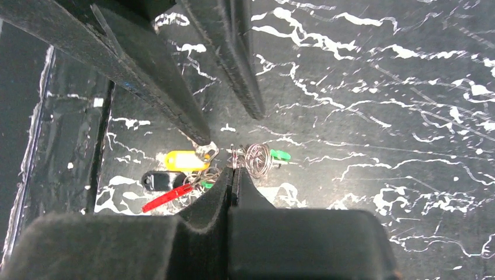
What length does the yellow tag have? Reply in plain English.

The estimate for the length of the yellow tag is 4.0 centimetres.

gripper aperture needed for the yellow tag? Reply in plain English.

From the image, the width of the yellow tag is estimated at 2.3 centimetres.

What's the distance from my viewpoint to the yellow tag? Reply in plain English.

Measured from the camera, the yellow tag is 27.3 centimetres away.

